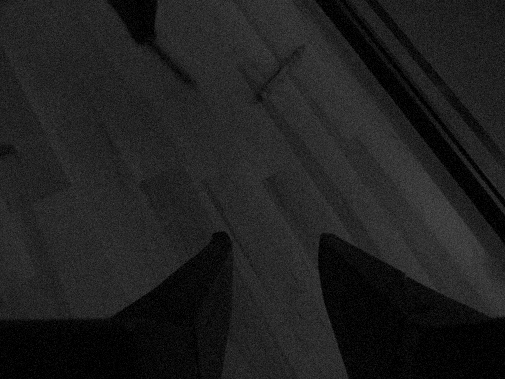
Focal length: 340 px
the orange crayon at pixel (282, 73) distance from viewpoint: 335 mm.
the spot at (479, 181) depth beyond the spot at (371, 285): 263 mm.
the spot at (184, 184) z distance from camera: 276 mm.
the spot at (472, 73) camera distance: 1845 mm.
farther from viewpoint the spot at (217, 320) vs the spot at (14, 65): The spot at (14, 65).
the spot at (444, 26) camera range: 1930 mm.
